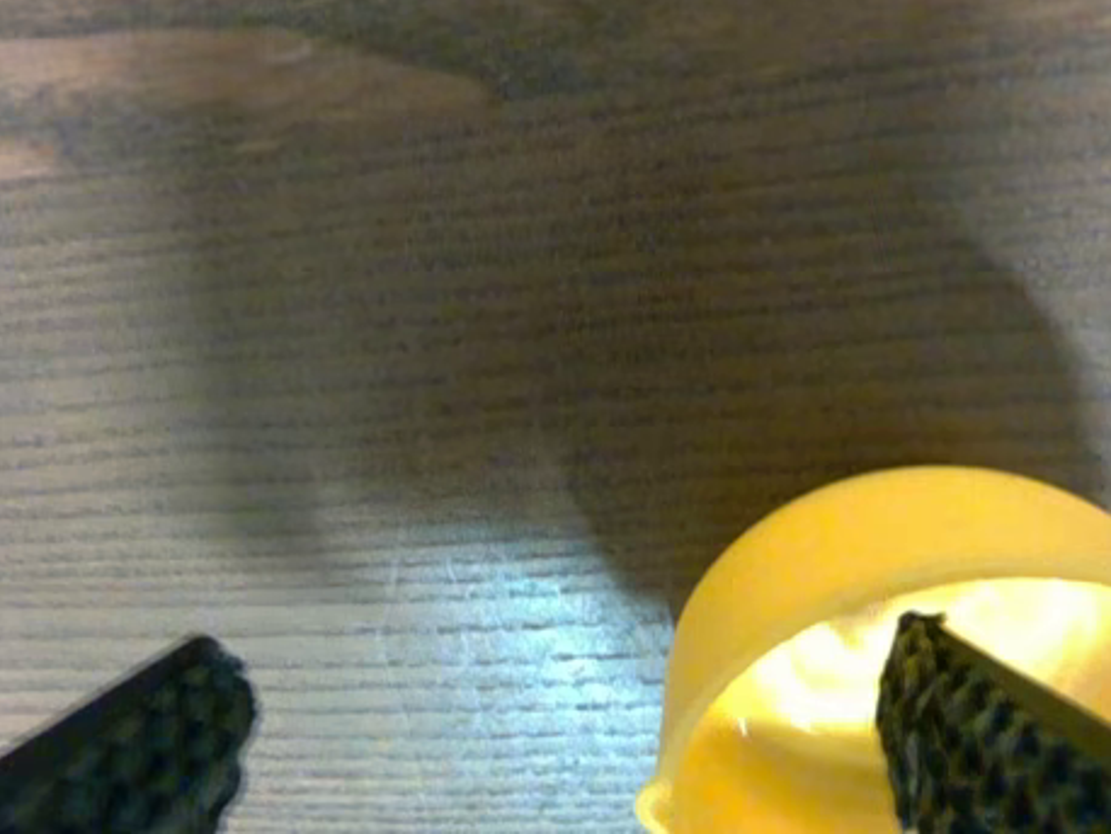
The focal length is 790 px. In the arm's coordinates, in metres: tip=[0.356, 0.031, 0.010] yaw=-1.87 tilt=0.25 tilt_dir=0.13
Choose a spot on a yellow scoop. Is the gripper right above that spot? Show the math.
Yellow scoop: at (971, 544)
Spot straight below the gripper: (573, 600)
Error right in the image ≈ 0.039 m
Error up in the image ≈ 0.026 m
Image right, in the arm's axes = (cos(yaw), sin(yaw)) = (cos(-1.87), sin(-1.87)) = (-0.295, -0.956)
Image up, in the arm's axes = (-sin(yaw), cos(yaw)) = (0.956, -0.295)
Move = error right · image right + error up · image up = 0.039 · (-0.295, -0.956) + 0.026 · (0.956, -0.295) = (0.013, -0.045) m
Goal = tip + move = (0.356, 0.031) + (0.013, -0.045) = (0.369, -0.014) m
Distance to move = √(0.013² + (-0.045)²) = 0.047 m
Lined up (within 0.02 m)? 0.047 ≥ 0.02, so no
